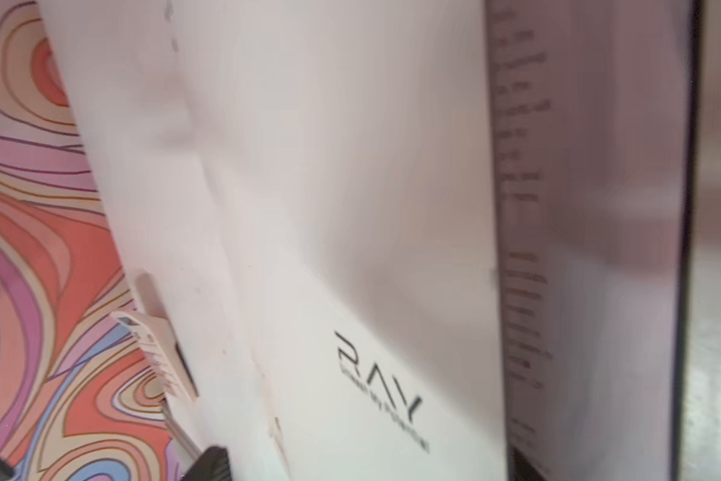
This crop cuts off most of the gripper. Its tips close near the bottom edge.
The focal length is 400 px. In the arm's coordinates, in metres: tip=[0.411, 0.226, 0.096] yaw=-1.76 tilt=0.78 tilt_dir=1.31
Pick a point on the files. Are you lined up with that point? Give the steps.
Files: at (591, 192)
Going straight down, the gripper lands at: (511, 313)
Offset right in the picture ≈ 0.018 m
Offset up in the picture ≈ 0.049 m
Picture right, in the arm's axes = (cos(yaw), sin(yaw)) = (cos(-1.76), sin(-1.76)) = (-0.188, -0.982)
Picture up, in the arm's axes = (-sin(yaw), cos(yaw)) = (0.982, -0.188)
Move = offset right * picture right + offset up * picture up = 0.018 * (-0.188, -0.982) + 0.049 * (0.982, -0.188) = (0.045, -0.027) m
Target = tip + move = (0.411, 0.226) + (0.045, -0.027) = (0.456, 0.199) m
Length of the move = sqrt(0.045^2 + (-0.027)^2) = 0.052 m
Lined up (within 0.02 m)? 0.052 >= 0.02, so no
